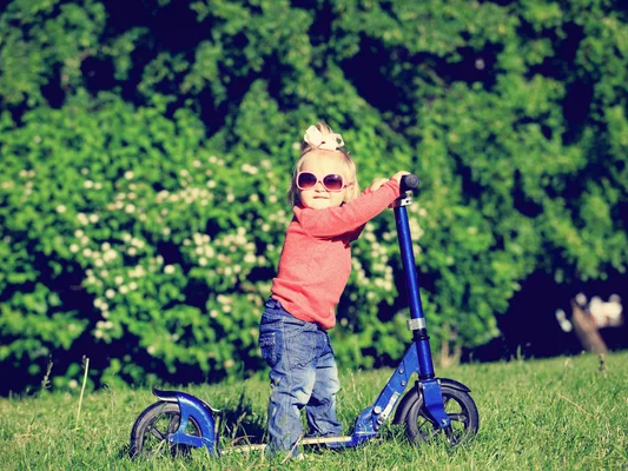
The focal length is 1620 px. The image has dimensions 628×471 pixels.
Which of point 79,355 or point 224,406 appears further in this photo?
point 79,355

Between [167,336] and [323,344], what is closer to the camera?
[323,344]

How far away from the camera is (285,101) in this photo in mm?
15236

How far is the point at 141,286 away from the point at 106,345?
4.29 ft

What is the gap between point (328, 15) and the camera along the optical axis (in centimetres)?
1574

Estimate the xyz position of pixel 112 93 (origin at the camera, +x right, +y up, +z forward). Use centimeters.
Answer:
(-194, 137, 1566)

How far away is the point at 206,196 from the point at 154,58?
112 inches

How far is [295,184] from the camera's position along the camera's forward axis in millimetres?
7161

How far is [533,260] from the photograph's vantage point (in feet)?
53.3

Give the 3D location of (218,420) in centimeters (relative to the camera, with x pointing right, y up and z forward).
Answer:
(-48, -93, 810)

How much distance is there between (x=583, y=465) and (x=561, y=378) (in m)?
3.97

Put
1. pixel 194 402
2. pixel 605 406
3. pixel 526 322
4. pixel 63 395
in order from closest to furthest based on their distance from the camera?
pixel 194 402
pixel 605 406
pixel 63 395
pixel 526 322

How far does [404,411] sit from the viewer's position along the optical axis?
6.69m

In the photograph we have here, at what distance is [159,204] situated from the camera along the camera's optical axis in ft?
42.3

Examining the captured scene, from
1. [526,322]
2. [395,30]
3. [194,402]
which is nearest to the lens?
[194,402]

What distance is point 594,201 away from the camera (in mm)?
16173

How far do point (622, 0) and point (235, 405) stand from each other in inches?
337

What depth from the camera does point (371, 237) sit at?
527 inches

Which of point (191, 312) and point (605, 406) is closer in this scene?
point (605, 406)

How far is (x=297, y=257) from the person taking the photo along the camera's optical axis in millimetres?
6934

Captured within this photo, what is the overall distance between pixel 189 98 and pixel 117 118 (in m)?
1.33

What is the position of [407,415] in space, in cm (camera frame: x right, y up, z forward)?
(38, -74, 669)

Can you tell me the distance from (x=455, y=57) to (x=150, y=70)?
3.02 metres
